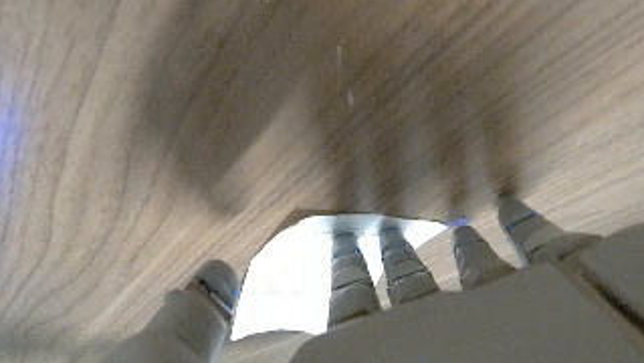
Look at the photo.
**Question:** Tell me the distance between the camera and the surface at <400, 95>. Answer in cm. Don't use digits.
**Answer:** thirteen centimetres

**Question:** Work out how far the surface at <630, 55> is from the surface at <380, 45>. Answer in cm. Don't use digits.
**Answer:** seven centimetres

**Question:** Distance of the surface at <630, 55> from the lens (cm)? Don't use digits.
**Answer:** twelve centimetres

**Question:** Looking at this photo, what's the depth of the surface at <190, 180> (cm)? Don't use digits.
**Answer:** sixteen centimetres

